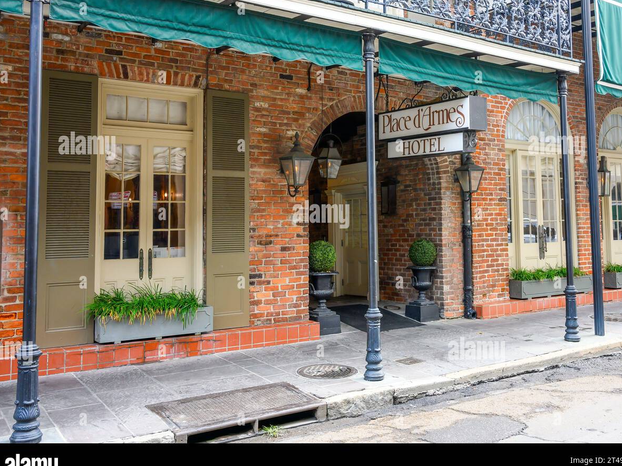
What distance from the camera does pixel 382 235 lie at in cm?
1025

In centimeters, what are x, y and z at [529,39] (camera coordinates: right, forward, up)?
(297, 754, 263)

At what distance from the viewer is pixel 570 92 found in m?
10.8

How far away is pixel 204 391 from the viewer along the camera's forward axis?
539cm

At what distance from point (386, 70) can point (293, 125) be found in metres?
1.77

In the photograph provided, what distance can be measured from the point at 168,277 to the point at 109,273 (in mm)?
709

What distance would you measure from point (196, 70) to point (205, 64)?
0.49 ft

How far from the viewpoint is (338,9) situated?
579 centimetres

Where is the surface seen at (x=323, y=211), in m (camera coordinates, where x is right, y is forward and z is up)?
(0.28, 11.85, 0.45)

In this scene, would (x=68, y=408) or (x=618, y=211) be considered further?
(x=618, y=211)

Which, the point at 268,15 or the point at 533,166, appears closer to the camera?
the point at 268,15

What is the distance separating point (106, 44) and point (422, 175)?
5321 mm

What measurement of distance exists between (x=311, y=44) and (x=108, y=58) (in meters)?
2.39

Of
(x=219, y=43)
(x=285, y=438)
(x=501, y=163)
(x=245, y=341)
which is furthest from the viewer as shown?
(x=501, y=163)

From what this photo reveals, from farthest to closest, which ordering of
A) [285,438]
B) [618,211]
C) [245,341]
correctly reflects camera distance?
[618,211] > [245,341] > [285,438]

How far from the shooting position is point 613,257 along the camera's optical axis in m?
11.5

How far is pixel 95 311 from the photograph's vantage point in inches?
243

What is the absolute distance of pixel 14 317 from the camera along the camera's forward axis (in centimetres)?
586

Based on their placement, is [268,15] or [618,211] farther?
[618,211]

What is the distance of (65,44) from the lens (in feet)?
20.4

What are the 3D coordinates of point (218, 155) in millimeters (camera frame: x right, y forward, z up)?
(-1172, 7085, 982)

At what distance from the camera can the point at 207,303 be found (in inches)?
273

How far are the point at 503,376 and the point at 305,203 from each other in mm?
3458
